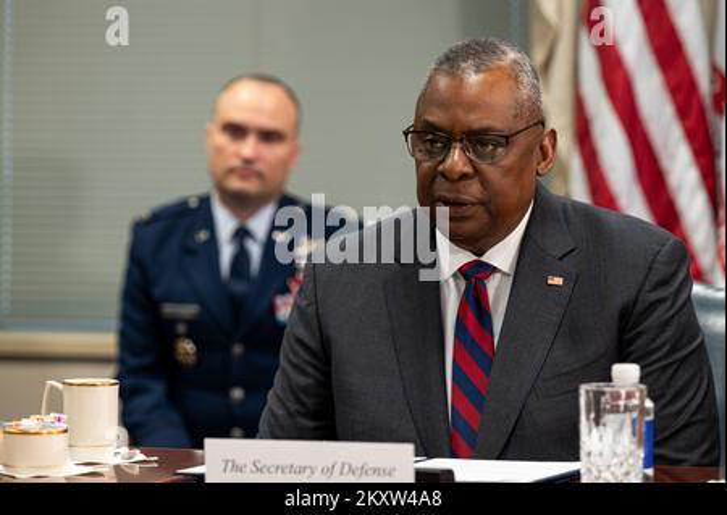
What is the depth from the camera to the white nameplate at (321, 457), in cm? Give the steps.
Edge pixels: (203, 459), (413, 459)
True size parallel to the image plane ~ 19.8 cm
Apparent size = 413 - 203 = 210 px
Focal length ~ 4520 px
Depth = focal length * true size / apparent size = 4520 * 19.8 / 210 = 426.2 cm
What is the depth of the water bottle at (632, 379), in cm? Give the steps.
Edge pixels: (615, 363), (653, 478)
True size parallel to the image plane ~ 11.7 cm
Apparent size = sqrt((653 - 615)**2 + (478 - 363)**2) = 121 px
Depth = focal length * true size / apparent size = 4520 * 11.7 / 121 = 437.1 cm
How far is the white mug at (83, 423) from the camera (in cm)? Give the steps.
Edge pixels: (80, 378), (80, 462)
True size parallel to the image plane ~ 8.5 cm
Apparent size = 462 - 378 = 84 px
Depth = focal length * true size / apparent size = 4520 * 8.5 / 84 = 457.4 cm
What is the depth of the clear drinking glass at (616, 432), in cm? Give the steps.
Edge pixels: (612, 383), (612, 482)
True size parallel to the image plane ~ 9.6 cm
Apparent size = 482 - 383 = 99 px
Depth = focal length * true size / apparent size = 4520 * 9.6 / 99 = 438.3 cm
